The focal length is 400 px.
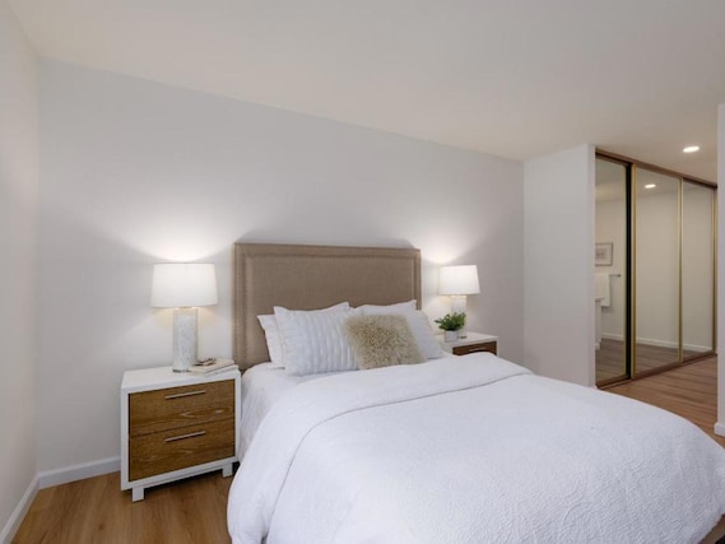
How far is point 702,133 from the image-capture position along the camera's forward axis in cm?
336

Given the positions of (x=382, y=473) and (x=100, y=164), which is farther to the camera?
(x=100, y=164)

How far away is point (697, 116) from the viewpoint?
9.93ft

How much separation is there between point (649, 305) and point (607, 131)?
2178 millimetres

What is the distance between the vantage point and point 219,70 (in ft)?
8.04

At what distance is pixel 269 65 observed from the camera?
2384mm

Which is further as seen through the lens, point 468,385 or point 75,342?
point 75,342

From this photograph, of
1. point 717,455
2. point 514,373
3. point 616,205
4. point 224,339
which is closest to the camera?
point 717,455

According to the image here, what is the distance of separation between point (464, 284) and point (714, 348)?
13.6 ft

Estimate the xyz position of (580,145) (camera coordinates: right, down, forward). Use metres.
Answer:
(2.08, -1.20, 3.73)

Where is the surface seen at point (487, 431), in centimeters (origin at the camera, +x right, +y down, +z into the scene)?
(46, 59, 146)

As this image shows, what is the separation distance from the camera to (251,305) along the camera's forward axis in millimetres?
2800

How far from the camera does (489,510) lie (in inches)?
40.9

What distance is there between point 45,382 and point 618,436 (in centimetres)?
289

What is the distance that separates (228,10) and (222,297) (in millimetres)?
1699

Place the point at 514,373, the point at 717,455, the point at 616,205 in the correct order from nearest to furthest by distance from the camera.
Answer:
the point at 717,455, the point at 514,373, the point at 616,205

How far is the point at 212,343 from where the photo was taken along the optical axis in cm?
276

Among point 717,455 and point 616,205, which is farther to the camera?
point 616,205

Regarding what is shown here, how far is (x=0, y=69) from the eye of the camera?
183 centimetres

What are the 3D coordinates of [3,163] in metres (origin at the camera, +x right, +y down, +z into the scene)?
(-1.61, -0.49, 1.86)

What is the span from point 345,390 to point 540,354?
3.03 m

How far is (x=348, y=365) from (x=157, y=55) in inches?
82.8

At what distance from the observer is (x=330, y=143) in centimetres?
320
